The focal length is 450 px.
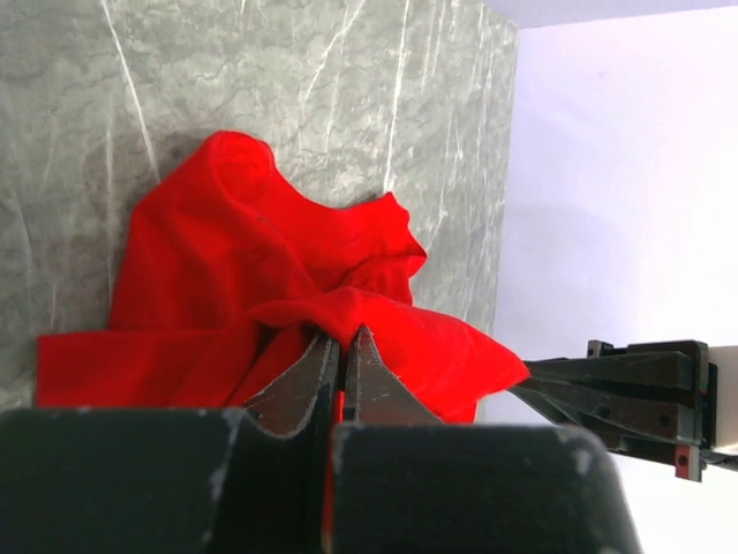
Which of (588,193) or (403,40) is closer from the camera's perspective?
(403,40)

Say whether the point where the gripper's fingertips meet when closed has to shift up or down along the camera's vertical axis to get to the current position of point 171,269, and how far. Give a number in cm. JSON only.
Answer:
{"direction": "up", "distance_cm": 2.2}

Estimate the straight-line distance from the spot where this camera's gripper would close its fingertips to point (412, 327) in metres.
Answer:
0.035

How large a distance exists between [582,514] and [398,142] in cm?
32.4

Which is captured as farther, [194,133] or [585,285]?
[585,285]

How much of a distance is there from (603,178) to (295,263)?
0.545 m

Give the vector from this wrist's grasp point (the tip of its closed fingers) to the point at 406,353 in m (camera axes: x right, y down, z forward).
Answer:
(0.021, 0.011, 0.029)

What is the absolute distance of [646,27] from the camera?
533 millimetres

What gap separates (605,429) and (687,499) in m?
0.543

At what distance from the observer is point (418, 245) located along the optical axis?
13.74 inches

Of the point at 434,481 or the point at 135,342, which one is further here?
the point at 135,342

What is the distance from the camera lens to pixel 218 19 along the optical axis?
7.05 inches

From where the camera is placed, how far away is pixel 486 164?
1.750 ft

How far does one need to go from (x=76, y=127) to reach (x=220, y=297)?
7.5cm

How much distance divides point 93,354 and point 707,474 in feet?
2.636

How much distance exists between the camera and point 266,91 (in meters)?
0.209

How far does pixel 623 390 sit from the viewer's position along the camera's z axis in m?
0.277

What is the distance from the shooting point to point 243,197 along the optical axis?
0.194 metres

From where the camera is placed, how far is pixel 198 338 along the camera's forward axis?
165 millimetres

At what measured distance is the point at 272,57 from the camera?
0.682 ft

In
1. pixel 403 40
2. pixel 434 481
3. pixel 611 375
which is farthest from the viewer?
pixel 403 40

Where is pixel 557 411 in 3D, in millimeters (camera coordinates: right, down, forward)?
(134, 92, 315)

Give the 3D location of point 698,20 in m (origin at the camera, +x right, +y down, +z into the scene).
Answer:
(0.376, -0.295, 0.508)

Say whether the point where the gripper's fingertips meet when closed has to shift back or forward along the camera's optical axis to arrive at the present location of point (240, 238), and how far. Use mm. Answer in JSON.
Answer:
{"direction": "forward", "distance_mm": 31}

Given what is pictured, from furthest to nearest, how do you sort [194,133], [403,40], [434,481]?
1. [403,40]
2. [194,133]
3. [434,481]

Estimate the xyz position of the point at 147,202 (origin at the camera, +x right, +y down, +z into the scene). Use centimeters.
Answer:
(-7.8, -2.7, 15.9)

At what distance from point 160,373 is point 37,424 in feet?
0.444
